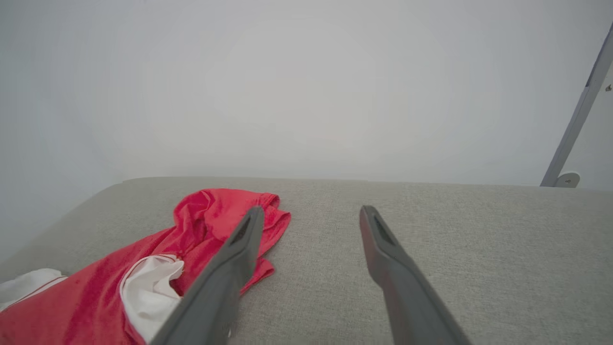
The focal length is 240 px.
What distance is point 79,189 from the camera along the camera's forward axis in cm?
84.2

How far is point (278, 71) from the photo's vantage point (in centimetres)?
48.1

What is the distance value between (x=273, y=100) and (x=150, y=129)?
0.387 metres

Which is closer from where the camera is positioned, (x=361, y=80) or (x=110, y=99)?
(x=361, y=80)

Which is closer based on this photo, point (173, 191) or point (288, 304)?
point (288, 304)

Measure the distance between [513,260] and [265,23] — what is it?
508 mm

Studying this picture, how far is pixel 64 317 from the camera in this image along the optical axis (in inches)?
8.99

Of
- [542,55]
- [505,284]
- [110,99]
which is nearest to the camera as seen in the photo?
[505,284]

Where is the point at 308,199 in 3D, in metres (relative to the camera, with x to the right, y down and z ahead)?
(0.004, 0.043, 0.381)

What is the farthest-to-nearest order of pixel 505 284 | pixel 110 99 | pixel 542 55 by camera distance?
pixel 110 99 > pixel 542 55 > pixel 505 284

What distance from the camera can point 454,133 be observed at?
466 mm

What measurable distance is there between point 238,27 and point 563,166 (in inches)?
29.30

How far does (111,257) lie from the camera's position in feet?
0.945

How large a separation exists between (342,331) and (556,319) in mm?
182

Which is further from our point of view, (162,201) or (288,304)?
(162,201)

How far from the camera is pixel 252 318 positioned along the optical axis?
9.18 inches

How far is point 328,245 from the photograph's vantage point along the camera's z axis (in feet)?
0.953

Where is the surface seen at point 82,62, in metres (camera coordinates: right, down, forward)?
(-0.571, -0.281, 0.583)

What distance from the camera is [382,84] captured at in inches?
17.67

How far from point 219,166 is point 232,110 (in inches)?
7.16

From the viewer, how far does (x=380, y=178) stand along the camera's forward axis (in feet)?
1.834

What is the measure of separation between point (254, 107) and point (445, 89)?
38.5cm

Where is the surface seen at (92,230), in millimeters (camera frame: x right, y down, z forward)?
(-384, 105, 417)
